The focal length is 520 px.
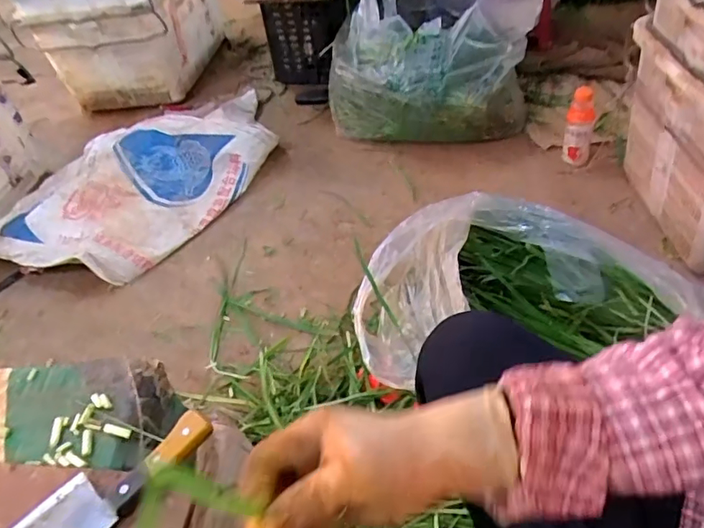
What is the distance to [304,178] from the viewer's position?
4.607 ft

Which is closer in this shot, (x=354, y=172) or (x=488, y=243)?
(x=488, y=243)

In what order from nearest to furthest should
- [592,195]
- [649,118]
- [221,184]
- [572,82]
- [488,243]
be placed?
[488,243] < [649,118] < [592,195] < [221,184] < [572,82]

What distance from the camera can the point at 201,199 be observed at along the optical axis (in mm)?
1343

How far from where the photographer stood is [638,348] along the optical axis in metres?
0.347

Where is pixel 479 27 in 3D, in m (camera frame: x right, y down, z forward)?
(0.316, -0.584, 1.251)

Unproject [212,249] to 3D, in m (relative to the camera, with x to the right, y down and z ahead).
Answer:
(-0.320, -0.034, 1.239)

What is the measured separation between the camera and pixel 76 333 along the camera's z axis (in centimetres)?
112.1

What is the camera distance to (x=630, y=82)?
1129 mm

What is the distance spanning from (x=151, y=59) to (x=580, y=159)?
1318mm

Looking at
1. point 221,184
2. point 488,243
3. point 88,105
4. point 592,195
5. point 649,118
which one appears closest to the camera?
point 488,243

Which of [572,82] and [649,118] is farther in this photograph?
[572,82]

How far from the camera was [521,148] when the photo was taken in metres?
1.330

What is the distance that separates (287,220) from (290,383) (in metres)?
0.458

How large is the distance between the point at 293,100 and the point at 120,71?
1.830 ft

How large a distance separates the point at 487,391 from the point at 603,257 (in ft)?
1.902

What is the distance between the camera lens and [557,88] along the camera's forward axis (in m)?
1.490

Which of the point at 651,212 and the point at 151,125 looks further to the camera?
the point at 151,125

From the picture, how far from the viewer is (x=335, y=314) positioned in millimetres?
1071

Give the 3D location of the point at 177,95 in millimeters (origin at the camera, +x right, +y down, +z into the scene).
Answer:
(-574, -556, 1756)

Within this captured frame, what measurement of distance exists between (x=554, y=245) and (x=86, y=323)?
946 mm

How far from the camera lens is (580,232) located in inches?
32.74

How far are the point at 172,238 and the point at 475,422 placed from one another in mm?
1106
